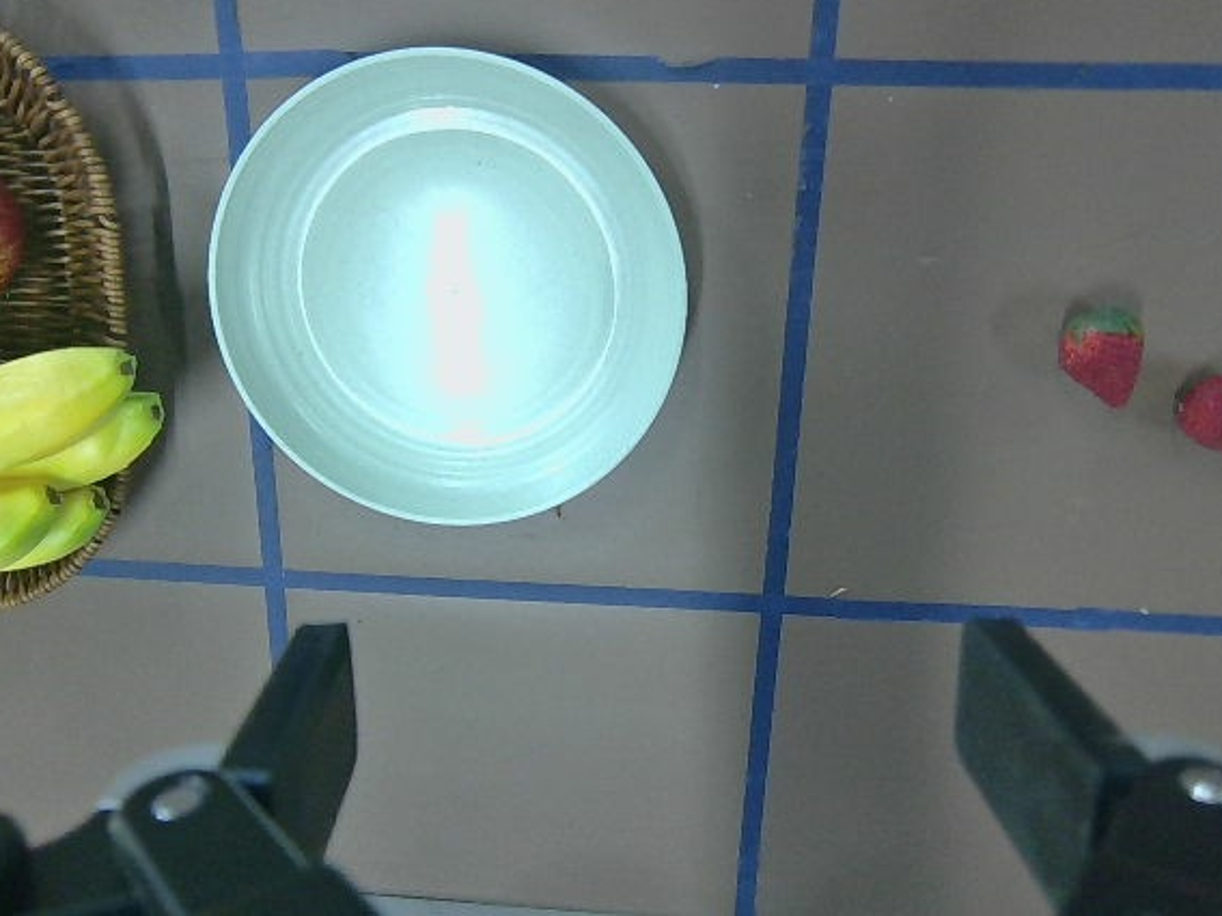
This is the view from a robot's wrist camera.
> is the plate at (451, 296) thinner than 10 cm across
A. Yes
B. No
B. No
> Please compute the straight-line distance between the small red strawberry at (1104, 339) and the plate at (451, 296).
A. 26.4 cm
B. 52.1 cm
A. 26.4 cm
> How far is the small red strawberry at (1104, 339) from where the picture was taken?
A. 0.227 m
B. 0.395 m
B. 0.395 m
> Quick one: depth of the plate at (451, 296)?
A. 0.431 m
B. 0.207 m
A. 0.431 m
